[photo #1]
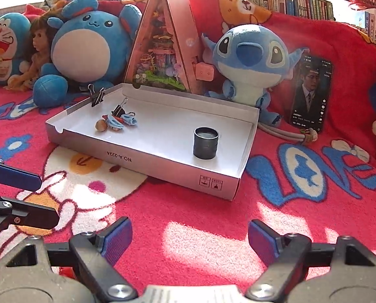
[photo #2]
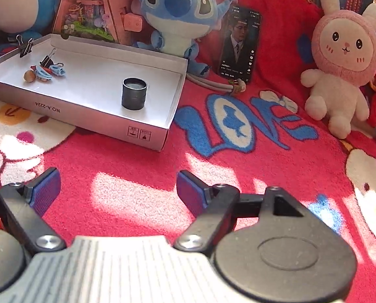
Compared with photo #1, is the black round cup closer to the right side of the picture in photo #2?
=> no
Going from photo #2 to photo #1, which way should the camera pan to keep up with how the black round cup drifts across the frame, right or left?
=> right
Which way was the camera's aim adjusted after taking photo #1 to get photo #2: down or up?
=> down
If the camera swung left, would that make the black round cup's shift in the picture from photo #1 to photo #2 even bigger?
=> no
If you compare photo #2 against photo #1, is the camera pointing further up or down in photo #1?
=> up
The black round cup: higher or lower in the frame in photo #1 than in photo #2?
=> lower
